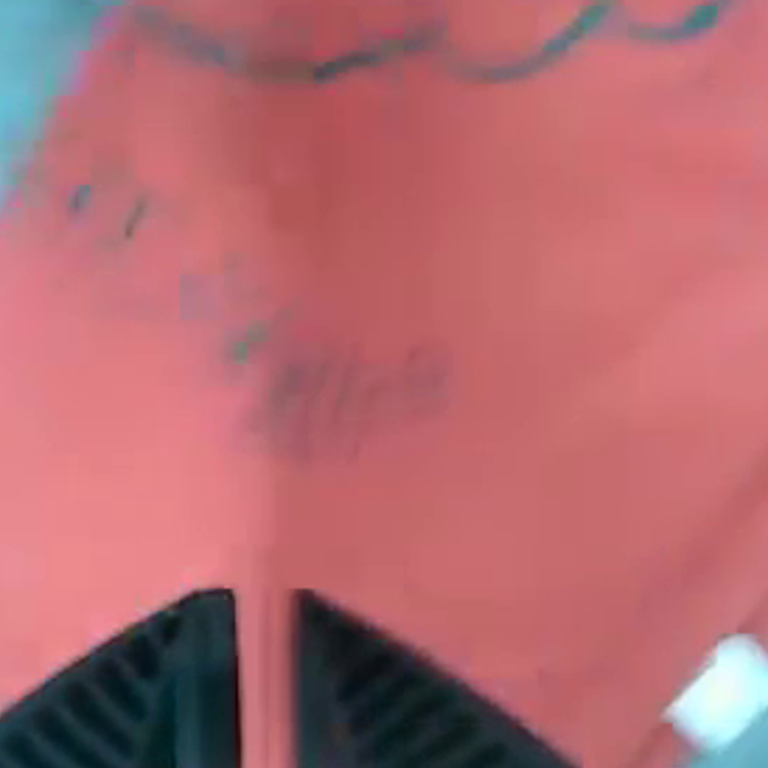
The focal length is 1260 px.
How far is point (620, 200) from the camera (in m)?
0.181
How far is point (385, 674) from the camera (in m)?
0.118
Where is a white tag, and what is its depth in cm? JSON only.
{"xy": [741, 676], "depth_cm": 19.8}
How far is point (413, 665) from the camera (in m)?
0.119
